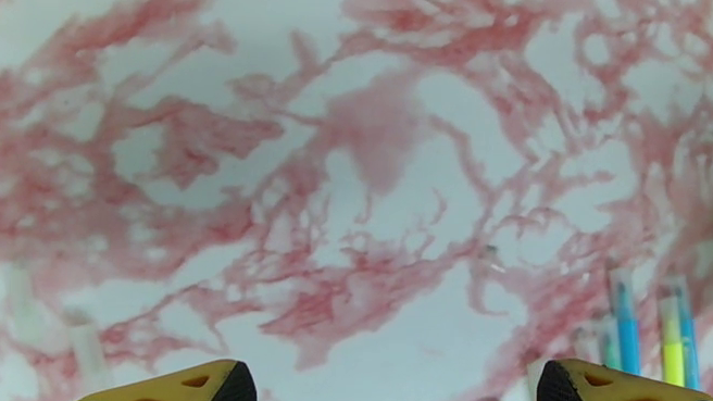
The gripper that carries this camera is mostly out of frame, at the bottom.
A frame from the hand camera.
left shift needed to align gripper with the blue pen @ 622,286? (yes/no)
No
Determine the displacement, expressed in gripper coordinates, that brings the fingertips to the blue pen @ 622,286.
Right by 14.7 centimetres, down by 11.3 centimetres, forward by 14.2 centimetres
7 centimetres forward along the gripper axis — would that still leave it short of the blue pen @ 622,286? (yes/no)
Yes
